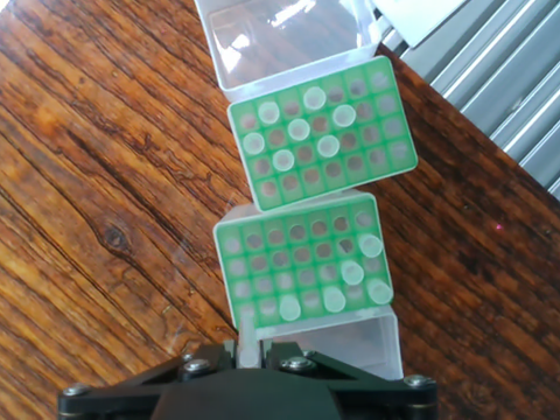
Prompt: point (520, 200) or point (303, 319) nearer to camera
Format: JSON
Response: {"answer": "point (303, 319)"}

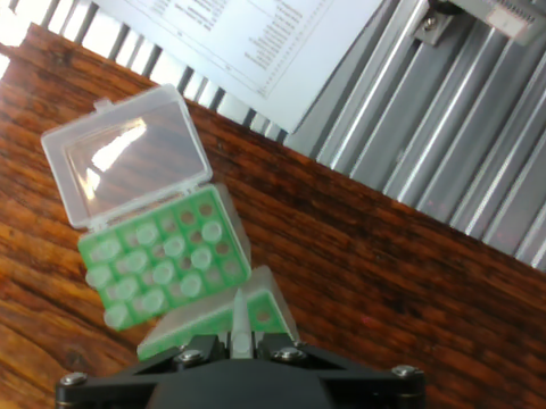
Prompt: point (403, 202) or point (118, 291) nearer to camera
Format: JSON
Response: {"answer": "point (118, 291)"}

